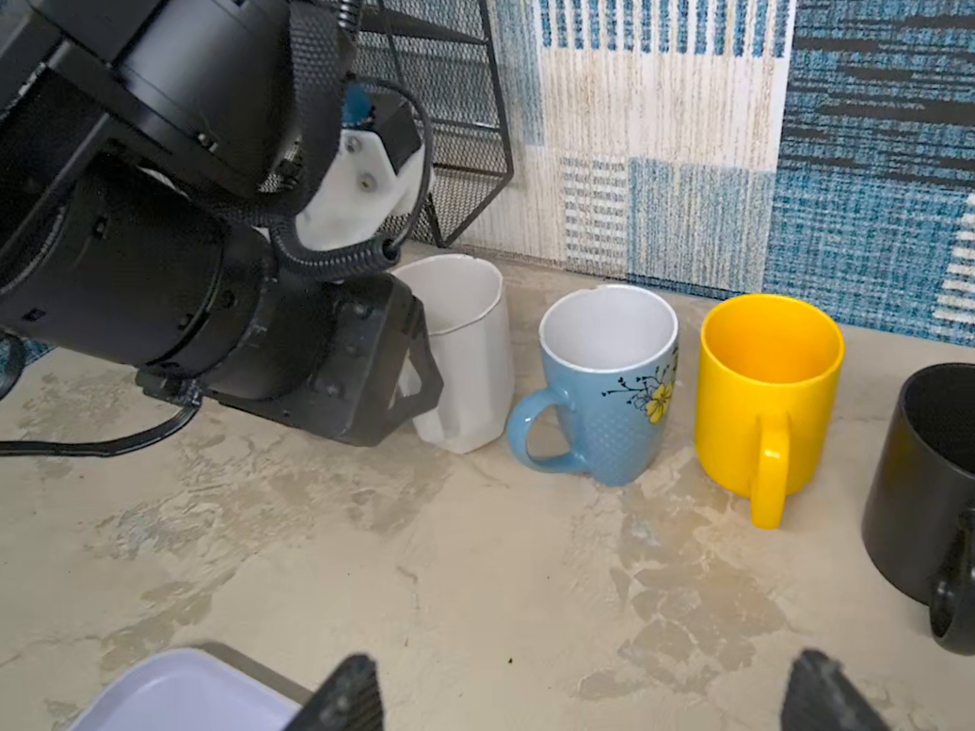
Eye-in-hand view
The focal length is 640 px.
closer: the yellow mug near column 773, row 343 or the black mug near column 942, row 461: black mug
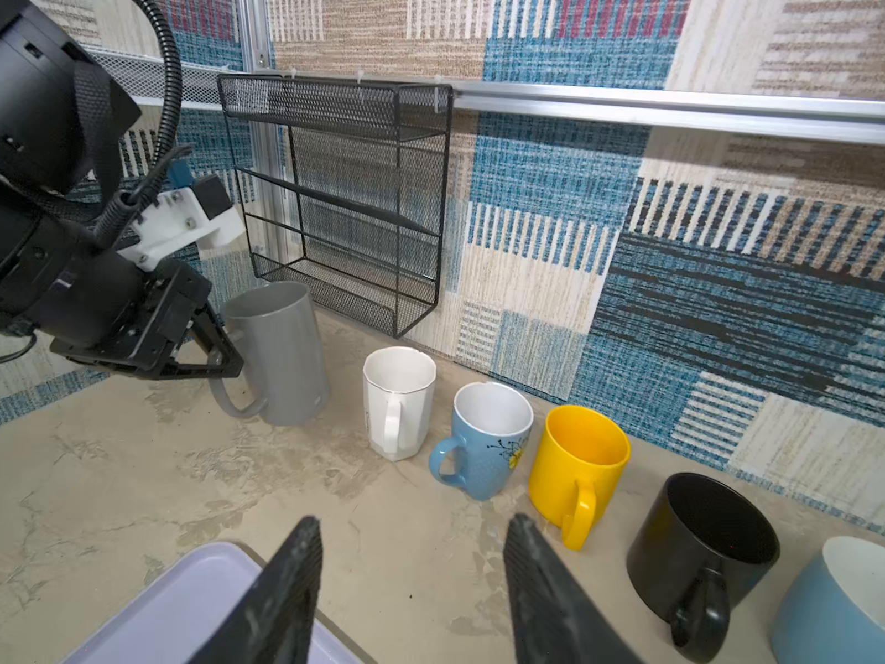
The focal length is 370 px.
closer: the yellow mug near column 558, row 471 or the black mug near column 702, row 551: black mug
